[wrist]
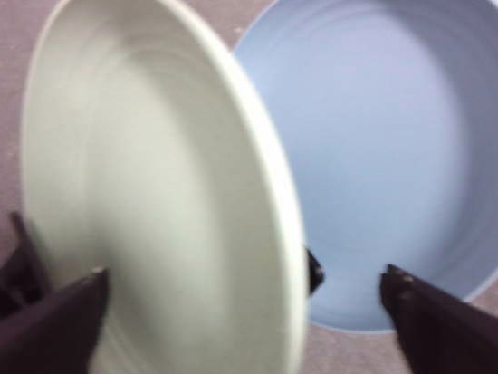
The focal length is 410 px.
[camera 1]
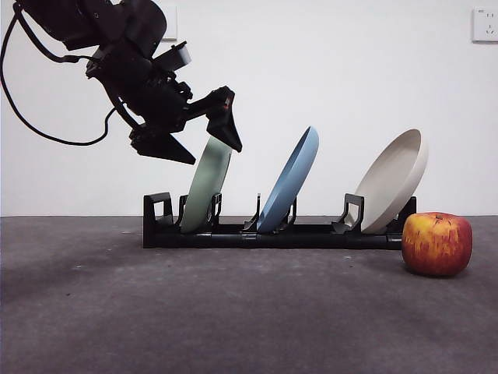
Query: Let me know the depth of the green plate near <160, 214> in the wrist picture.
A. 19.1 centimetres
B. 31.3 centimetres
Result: A.
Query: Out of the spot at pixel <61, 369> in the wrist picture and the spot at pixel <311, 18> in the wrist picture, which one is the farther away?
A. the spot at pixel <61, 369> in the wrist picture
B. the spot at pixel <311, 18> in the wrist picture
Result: B.
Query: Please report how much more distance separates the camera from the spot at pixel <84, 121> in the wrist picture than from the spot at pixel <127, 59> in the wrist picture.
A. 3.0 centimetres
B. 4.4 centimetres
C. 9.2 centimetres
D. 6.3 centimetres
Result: A.
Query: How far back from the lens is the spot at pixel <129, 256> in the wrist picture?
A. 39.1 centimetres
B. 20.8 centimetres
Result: B.
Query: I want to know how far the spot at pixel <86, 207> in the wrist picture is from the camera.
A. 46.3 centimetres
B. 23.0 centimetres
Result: B.
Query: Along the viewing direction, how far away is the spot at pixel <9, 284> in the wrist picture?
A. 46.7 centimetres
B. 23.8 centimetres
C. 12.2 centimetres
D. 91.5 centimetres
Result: B.
